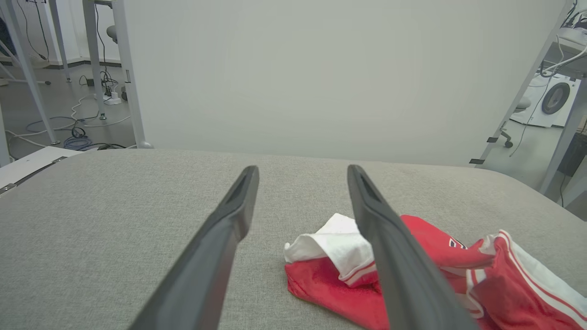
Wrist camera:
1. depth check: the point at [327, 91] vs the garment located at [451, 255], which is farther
the point at [327, 91]
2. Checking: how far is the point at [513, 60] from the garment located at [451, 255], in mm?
approximately 792 mm
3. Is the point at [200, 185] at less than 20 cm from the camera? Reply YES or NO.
NO
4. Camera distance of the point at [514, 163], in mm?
approximately 1816 mm
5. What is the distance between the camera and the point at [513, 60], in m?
approximately 0.656 m
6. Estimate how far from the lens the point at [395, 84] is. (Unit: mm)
approximately 663 mm
